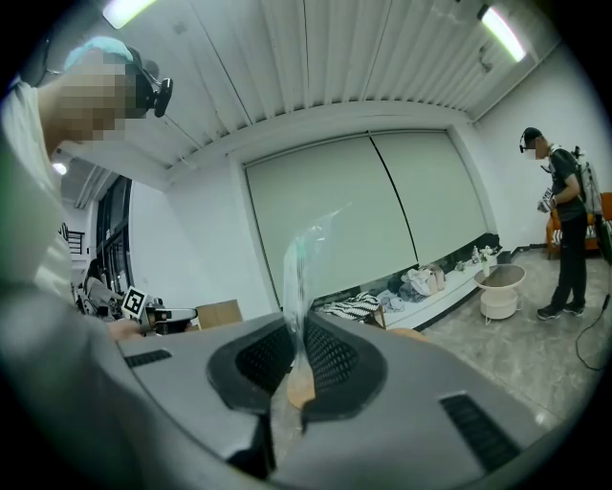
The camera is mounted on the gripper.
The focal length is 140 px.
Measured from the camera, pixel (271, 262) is 164 cm away.
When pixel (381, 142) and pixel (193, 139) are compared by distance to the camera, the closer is pixel (193, 139).
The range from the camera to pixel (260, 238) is 166 cm.
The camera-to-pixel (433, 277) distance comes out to 129 cm.
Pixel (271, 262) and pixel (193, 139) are 187 cm apart.
